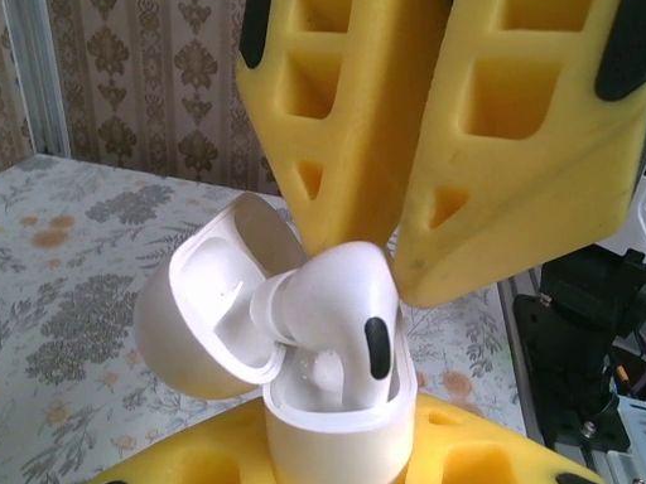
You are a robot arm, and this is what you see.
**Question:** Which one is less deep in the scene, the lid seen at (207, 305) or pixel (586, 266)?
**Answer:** the lid seen at (207, 305)

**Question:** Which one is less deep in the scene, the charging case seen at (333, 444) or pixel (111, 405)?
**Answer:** the charging case seen at (333, 444)

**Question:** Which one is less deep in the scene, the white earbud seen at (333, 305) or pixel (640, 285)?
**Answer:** the white earbud seen at (333, 305)

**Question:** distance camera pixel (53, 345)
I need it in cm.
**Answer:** approximately 43.9 cm

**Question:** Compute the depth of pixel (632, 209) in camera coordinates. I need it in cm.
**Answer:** approximately 37.0 cm

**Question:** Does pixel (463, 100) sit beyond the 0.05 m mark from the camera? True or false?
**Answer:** true

